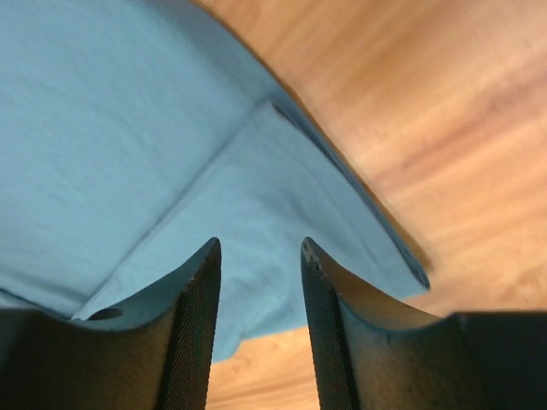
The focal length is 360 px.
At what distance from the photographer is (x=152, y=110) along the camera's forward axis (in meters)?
0.25

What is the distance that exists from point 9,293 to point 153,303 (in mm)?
541

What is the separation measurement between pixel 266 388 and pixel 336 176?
0.853 feet

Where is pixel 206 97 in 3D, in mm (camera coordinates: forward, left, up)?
(230, 43, 69)

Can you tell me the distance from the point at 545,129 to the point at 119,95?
0.845ft

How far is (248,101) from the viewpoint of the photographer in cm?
22.1

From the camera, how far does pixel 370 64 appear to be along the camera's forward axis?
18.8 centimetres

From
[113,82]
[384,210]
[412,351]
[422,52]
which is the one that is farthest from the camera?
[113,82]

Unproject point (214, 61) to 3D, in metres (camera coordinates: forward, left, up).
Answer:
(0.216, 0.036, 0.087)

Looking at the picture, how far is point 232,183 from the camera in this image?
0.847 ft

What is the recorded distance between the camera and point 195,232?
0.30m

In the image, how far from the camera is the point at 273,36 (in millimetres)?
197

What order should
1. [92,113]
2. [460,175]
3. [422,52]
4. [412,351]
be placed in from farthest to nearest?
[92,113] → [460,175] → [422,52] → [412,351]

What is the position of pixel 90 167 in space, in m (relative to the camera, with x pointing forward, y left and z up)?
(0.302, 0.156, 0.032)

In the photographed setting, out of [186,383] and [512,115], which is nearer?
[186,383]

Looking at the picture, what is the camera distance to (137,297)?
0.09 metres

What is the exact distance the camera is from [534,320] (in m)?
0.04

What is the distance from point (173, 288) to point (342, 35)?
0.16 meters

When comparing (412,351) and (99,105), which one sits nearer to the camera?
(412,351)

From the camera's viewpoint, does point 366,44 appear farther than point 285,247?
No

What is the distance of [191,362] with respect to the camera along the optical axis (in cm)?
8.6

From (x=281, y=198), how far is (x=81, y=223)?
8.54 inches

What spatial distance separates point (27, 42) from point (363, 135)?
0.828 ft
